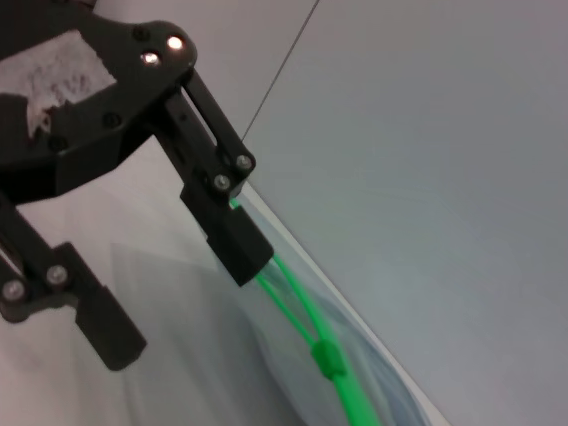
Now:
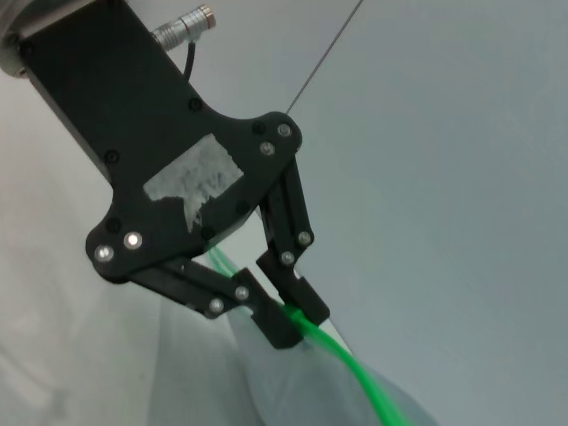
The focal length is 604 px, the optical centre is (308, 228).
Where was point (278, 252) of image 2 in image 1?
moved
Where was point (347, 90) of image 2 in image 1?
[336, 48]
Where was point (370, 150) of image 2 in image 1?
[365, 106]
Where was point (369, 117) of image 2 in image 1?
[361, 72]
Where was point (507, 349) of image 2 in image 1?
[526, 295]
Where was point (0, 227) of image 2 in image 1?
out of view
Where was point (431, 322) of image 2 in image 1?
[442, 277]
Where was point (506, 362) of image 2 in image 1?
[526, 309]
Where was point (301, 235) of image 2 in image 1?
moved
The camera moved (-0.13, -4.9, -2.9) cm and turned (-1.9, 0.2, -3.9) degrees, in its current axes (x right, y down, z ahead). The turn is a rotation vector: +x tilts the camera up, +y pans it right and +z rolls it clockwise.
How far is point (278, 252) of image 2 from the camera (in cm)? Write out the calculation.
In image 1: it moved, so can't triangulate
Depth ≈ 22.4 cm
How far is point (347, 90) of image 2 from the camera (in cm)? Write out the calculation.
In image 1: (336, 48)
Lens distortion: small
Without the rotation = (336, 48) rotated by (1.9, -0.2, 3.9) degrees = (347, 28)
Parallax in y = 28 − 90 = -62 px
Pixels from centre = 28 − 228 = -200 px
Depth = (focal length × move down − pixels from centre × move ahead) ÷ parallax = (604 × (-4.9) − (-200) × (-2.9)) ÷ (-62) = (-2959.6 − 580) ÷ (-62) = -3539.6 ÷ (-62) = 57.1 cm
